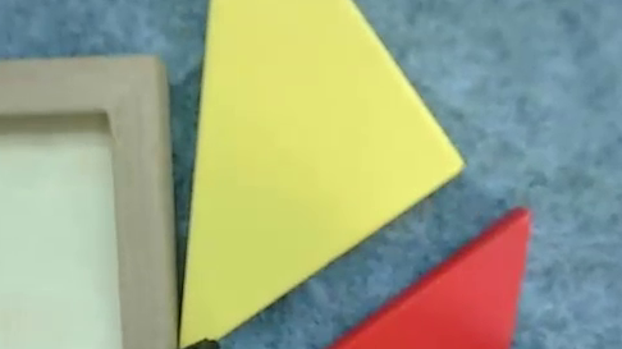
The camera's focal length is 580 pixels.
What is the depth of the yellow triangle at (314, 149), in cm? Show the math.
Real span ≈ 4.9 cm
Edge pixels: (198, 139), (462, 163)
Apparent span = sqrt((462 - 198)^2 + (163 - 139)^2) = 265 px
Depth = focal length * real span / apparent span = 580 * 4.9 / 265 = 10.7 cm
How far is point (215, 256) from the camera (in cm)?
11.4
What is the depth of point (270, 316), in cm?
12.4
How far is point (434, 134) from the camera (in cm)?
10.6
